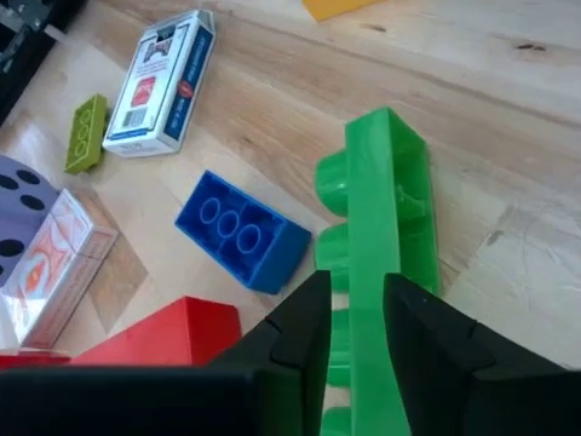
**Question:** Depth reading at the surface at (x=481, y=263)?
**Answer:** Around 13.2 cm.

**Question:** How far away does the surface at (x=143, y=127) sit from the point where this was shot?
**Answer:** It's 26.2 cm away.

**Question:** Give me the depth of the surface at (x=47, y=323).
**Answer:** About 26.5 cm from the camera.

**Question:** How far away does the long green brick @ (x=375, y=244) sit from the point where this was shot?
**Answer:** Around 12.4 cm.

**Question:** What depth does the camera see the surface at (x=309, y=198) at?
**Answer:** About 18.6 cm from the camera.

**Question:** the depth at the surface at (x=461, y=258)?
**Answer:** 13.6 cm.

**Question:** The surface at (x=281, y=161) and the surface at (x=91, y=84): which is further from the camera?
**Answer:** I think the surface at (x=91, y=84).

